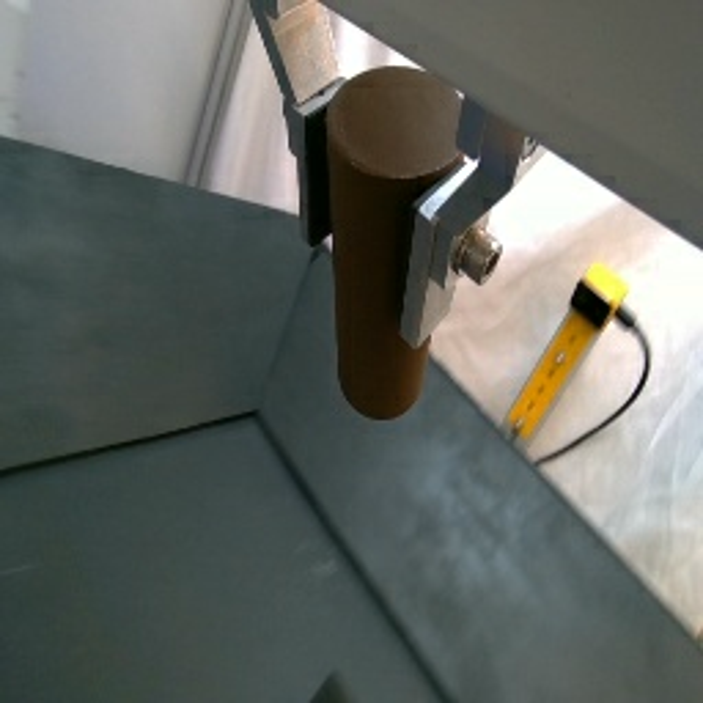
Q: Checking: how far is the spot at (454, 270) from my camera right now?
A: 12 centimeters
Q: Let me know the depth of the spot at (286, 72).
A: 12 centimeters
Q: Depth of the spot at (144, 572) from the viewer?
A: 35 centimeters
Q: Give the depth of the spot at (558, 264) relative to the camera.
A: 55 centimeters
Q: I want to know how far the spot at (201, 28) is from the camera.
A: 85 centimeters
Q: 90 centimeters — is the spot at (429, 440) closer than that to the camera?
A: yes
